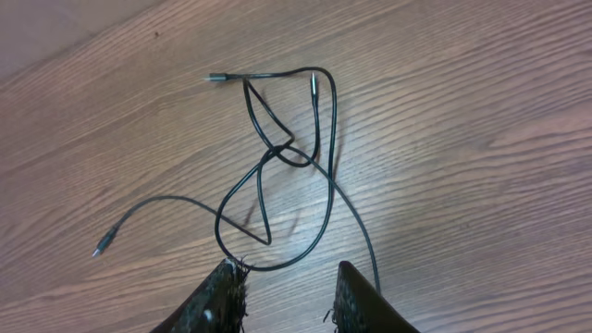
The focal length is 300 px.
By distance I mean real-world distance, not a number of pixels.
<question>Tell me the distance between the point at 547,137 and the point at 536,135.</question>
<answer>11 mm.</answer>
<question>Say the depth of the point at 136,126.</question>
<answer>459 mm.</answer>
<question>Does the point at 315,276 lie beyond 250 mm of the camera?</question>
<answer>Yes.</answer>
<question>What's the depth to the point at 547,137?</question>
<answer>344 mm.</answer>
